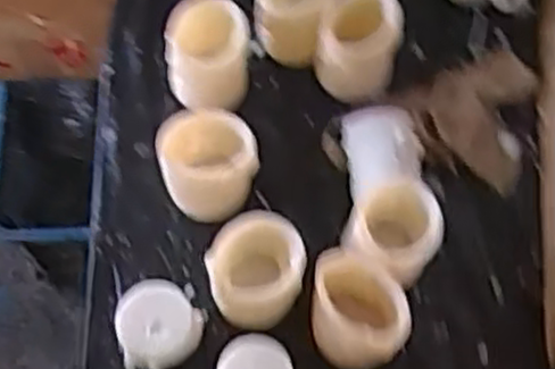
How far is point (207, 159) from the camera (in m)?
0.662
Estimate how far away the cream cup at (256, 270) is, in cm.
66.5
